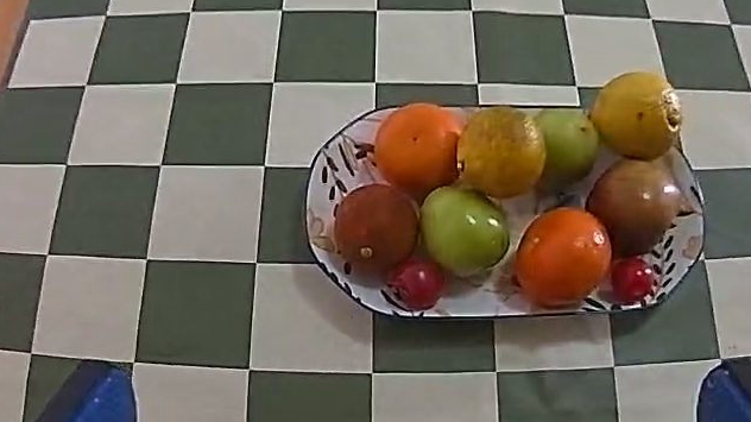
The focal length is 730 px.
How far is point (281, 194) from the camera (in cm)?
50.8
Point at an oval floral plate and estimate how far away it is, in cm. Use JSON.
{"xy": [342, 168], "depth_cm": 50.1}
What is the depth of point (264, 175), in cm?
51.6
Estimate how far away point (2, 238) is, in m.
0.481
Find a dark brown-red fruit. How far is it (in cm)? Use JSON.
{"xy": [376, 221], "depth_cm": 43.8}
